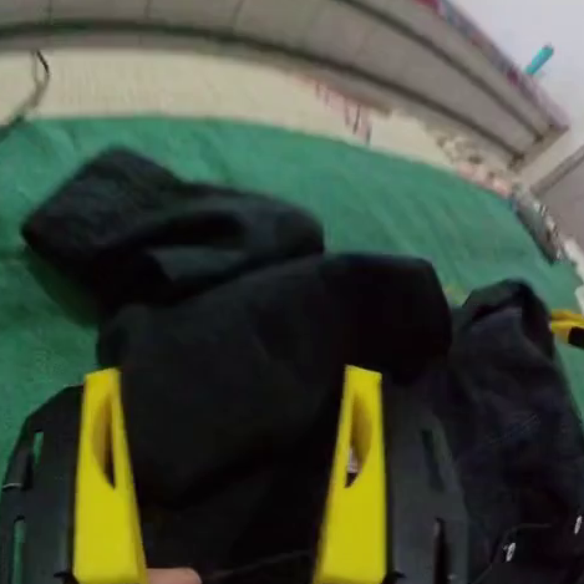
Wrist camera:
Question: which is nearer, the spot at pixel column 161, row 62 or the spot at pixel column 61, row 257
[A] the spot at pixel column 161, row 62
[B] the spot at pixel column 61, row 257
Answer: [B] the spot at pixel column 61, row 257

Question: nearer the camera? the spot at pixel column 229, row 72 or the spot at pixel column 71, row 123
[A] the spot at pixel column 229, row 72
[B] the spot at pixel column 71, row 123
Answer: [B] the spot at pixel column 71, row 123

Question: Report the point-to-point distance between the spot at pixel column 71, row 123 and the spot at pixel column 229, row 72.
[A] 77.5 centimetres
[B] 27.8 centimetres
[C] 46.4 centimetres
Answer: [B] 27.8 centimetres

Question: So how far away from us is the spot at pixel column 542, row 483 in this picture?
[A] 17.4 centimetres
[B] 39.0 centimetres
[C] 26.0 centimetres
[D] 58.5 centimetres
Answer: [C] 26.0 centimetres

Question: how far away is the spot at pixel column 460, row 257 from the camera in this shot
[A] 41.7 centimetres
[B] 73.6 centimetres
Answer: [A] 41.7 centimetres

